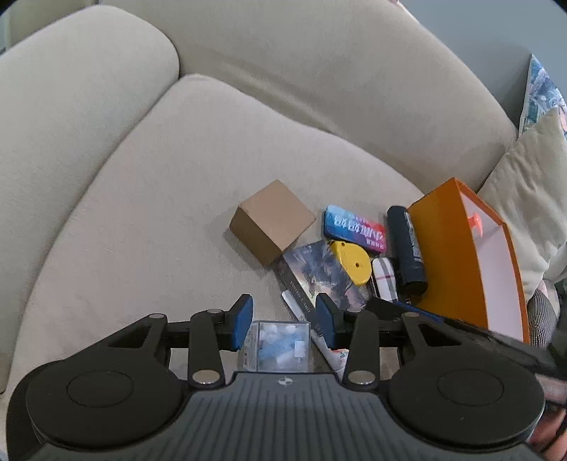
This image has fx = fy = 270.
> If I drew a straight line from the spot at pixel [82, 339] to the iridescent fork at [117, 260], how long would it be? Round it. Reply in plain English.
No iridescent fork in view, so I can't say.
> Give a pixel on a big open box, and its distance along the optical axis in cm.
[457, 248], 28 cm
